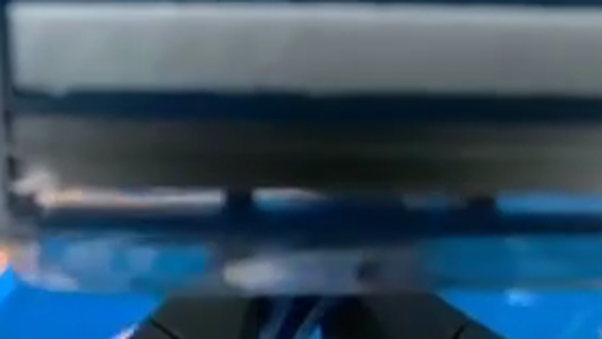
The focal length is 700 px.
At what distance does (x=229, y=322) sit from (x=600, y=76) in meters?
0.044

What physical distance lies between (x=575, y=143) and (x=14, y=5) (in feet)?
0.149

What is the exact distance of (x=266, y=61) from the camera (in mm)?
55

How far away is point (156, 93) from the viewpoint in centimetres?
5.5

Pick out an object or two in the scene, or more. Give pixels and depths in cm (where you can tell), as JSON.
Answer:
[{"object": "blue razor", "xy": [436, 124], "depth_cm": 5.7}, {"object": "blue bin", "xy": [540, 324]}]

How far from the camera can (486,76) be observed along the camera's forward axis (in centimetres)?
5.6

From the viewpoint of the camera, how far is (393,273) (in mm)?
68

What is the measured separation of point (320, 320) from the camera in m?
0.099

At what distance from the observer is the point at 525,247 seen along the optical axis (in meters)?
0.065

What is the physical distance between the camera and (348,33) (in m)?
0.055

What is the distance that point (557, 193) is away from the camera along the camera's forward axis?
6.1 centimetres

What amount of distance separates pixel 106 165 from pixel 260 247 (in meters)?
0.016

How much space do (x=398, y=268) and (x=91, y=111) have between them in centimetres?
3.2

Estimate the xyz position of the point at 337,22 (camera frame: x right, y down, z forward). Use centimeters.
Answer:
(0.3, -1.1, 5.4)

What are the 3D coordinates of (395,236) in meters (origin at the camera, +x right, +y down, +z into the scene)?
(0.008, 0.006, 0.064)
